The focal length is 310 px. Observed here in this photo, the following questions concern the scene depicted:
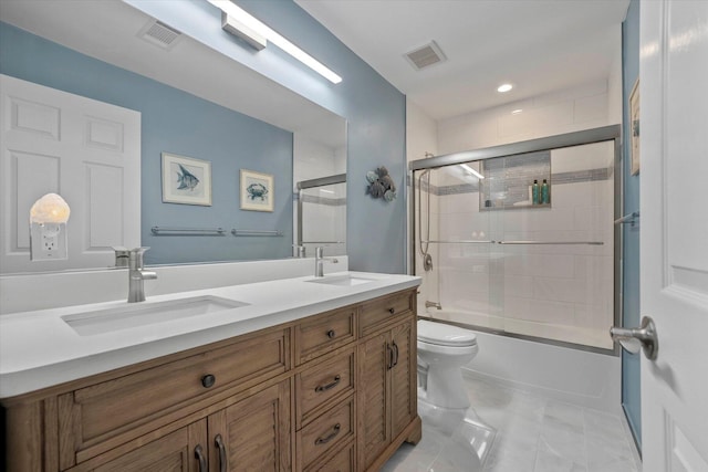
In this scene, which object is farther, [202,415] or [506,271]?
[506,271]

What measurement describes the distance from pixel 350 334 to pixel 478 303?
2100 mm

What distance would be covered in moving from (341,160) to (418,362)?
58.5 inches

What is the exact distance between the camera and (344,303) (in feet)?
3.80

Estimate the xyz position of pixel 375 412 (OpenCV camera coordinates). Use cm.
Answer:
(9, 77, 136)

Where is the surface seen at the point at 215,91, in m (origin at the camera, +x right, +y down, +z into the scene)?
(-0.62, -0.64, 1.38)

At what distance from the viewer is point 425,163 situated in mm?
2844

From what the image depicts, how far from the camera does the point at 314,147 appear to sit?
1883 millimetres

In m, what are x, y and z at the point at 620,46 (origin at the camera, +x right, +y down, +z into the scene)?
(1.74, -1.24, 2.04)

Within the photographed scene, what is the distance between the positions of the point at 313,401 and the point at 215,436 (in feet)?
1.15

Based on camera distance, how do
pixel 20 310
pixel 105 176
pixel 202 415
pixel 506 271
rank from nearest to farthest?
pixel 202 415 → pixel 20 310 → pixel 105 176 → pixel 506 271

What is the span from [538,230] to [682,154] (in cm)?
257

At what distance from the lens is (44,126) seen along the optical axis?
95cm

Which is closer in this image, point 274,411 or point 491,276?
point 274,411

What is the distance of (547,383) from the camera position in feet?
7.14

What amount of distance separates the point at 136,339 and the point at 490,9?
2.28 metres

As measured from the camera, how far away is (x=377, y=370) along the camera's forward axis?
1.37 metres

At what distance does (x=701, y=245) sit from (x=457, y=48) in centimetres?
221

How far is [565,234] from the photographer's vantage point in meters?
2.61

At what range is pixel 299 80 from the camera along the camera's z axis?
1.76 meters

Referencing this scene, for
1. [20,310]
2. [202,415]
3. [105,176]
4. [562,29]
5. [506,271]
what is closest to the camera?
[202,415]

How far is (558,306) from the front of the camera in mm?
2656

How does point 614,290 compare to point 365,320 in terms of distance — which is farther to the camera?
point 614,290
